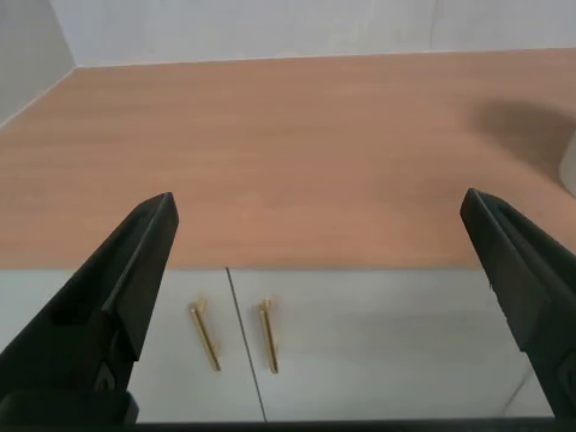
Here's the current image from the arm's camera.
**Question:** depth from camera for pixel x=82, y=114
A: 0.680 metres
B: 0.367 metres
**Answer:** A: 0.680 metres

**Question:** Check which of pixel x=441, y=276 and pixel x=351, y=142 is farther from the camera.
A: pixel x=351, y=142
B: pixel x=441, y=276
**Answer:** A: pixel x=351, y=142

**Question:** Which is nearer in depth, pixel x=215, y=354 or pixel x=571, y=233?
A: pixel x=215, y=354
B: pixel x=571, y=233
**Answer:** B: pixel x=571, y=233

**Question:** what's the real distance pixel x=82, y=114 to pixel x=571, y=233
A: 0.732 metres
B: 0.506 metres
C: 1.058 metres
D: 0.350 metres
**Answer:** A: 0.732 metres

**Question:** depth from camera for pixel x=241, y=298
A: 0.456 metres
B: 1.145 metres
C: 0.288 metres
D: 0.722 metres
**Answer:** A: 0.456 metres

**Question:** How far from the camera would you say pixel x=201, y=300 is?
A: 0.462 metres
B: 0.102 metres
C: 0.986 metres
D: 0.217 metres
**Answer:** A: 0.462 metres

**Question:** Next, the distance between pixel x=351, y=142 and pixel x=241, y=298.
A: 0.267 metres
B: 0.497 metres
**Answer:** A: 0.267 metres

